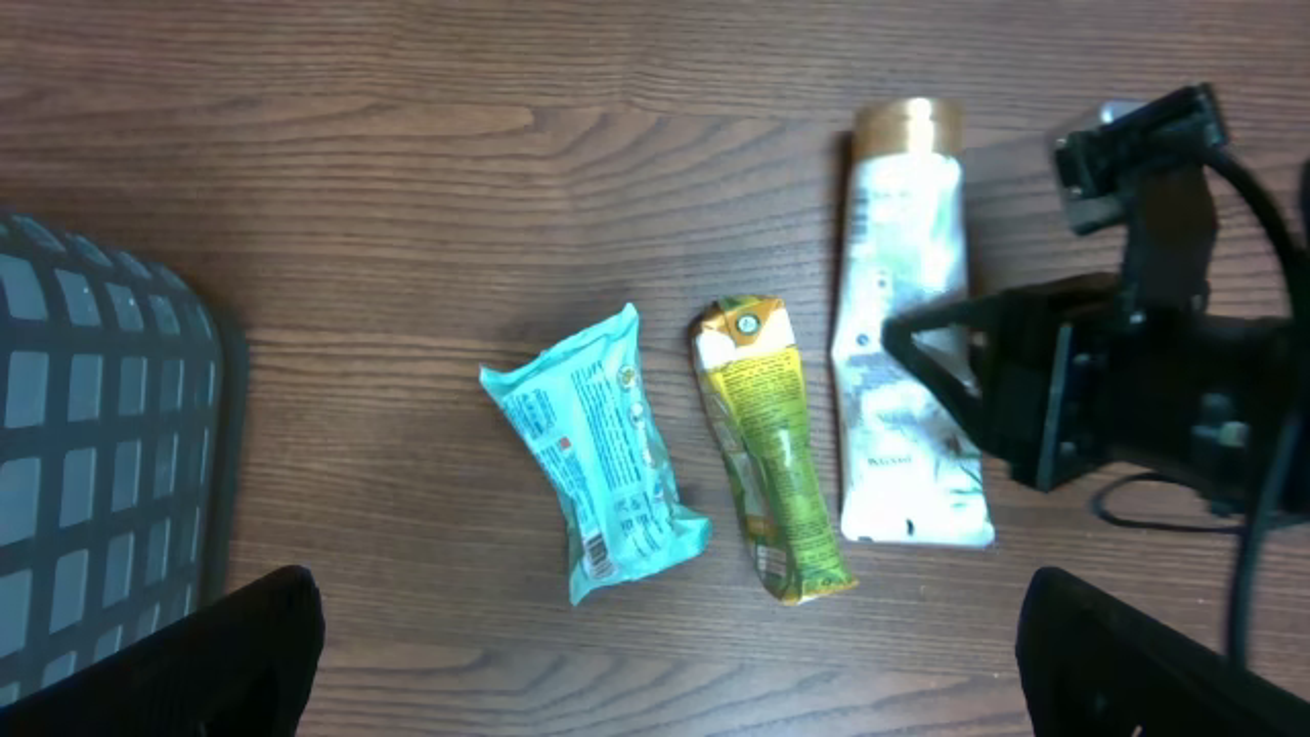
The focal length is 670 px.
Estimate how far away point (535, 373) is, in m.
0.313
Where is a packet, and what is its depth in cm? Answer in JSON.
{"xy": [570, 400], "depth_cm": 31.6}
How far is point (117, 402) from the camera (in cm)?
24.1
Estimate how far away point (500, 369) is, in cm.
34.6
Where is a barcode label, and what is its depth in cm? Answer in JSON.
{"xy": [598, 564], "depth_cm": 31.8}
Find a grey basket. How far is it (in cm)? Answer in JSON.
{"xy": [119, 392], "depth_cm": 24.2}
